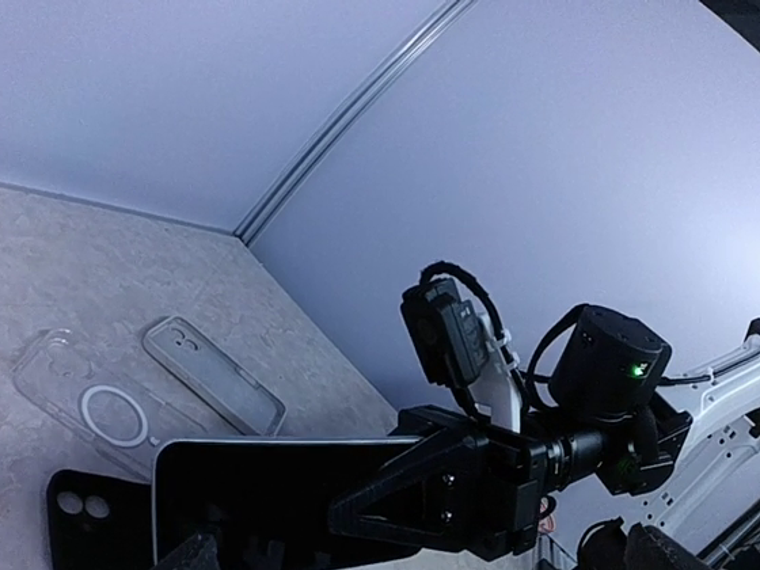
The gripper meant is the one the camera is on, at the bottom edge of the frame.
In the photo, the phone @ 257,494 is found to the left of the gripper.
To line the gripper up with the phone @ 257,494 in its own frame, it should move 0.070 meters left and 0.062 meters down.
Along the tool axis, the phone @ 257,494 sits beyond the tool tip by 0.077 meters.
